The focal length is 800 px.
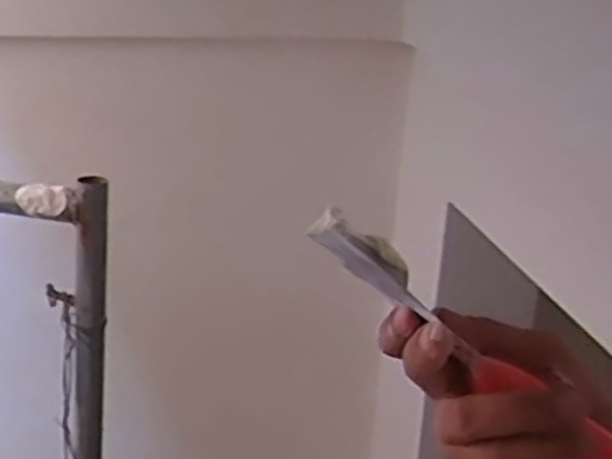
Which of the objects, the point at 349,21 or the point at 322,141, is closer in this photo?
the point at 349,21

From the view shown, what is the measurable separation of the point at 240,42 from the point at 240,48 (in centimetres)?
1.5

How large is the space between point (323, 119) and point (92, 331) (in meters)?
0.807

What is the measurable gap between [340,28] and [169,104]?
39.6 centimetres

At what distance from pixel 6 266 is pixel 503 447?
1263mm

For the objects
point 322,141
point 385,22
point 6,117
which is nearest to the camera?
point 385,22

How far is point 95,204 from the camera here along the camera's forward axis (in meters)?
0.975

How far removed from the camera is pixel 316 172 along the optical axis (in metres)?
1.807

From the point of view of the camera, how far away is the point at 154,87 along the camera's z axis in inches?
61.15

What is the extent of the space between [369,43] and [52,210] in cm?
70.4

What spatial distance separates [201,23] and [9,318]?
2.264ft

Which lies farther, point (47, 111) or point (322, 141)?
point (322, 141)

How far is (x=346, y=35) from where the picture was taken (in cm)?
143.2

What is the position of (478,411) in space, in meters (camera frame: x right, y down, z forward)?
(0.081, 0.086, 0.405)

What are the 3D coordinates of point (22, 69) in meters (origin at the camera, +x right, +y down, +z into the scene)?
(-0.540, -0.304, 1.467)

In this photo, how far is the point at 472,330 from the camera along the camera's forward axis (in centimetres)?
43.8

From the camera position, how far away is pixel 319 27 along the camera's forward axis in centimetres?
142.6

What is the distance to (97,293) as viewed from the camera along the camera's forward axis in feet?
3.351

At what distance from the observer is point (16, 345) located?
5.205ft

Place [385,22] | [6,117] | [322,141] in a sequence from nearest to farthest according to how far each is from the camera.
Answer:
1. [385,22]
2. [6,117]
3. [322,141]

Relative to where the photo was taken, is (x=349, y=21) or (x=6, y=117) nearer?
(x=349, y=21)

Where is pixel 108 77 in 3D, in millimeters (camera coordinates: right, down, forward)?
(-383, -296, 1515)

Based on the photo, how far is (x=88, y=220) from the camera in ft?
3.223
